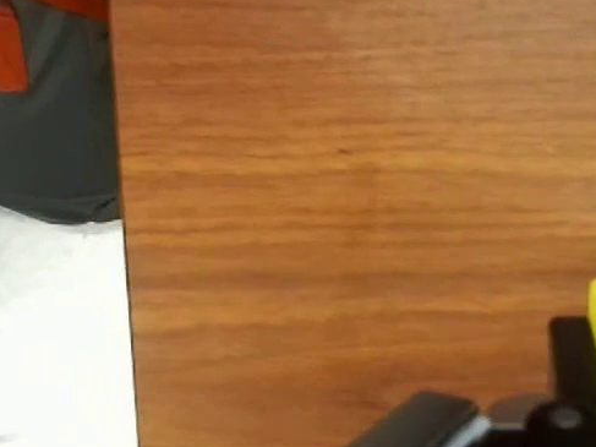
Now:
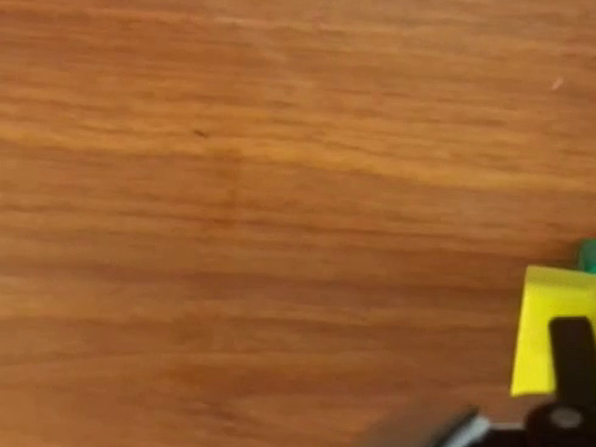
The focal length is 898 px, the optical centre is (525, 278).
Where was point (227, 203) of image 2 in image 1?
[366, 211]
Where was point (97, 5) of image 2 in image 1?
[258, 54]
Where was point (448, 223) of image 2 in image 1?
[558, 210]
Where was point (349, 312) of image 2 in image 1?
[474, 300]
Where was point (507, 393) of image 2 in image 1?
out of view
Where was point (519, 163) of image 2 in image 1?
out of view
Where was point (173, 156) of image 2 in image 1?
[320, 173]
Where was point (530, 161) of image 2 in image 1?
out of view
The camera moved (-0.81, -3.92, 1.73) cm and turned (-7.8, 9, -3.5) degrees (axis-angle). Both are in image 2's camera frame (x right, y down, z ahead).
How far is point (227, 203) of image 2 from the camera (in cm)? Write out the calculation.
Same point in image 1: (366, 211)
Lens distortion: small
With the camera's turn undone = (366, 211) rotated by (7.8, -9, 3.5) degrees = (219, 66)
Shift in y = 66 − 203 = -137 px
Pixels from centre = 66 − 278 = -212 px
Depth = (focal length × move down − pixels from centre × move ahead) ÷ shift = (898 × (-3.92) − (-212) × 1.73) ÷ (-137) = (-3520.16 − (-366.76)) ÷ (-137) = -3153.4 ÷ (-137) = 23.0 cm
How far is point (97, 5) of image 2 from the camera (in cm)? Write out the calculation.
Same point in image 1: (258, 54)
Lens distortion: small
With the camera's turn undone = (258, 54) rotated by (7.8, -9, 3.5) degrees = (98, -123)
Shift in y = -123 − 5 = -128 px
Pixels from centre = -123 − 278 = -401 px
Depth = (focal length × move down − pixels from centre × move ahead) ÷ shift = (898 × (-3.92) − (-401) × 1.73) ÷ (-128) = (-3520.16 − (-693.73)) ÷ (-128) = -2826.43 ÷ (-128) = 22.1 cm
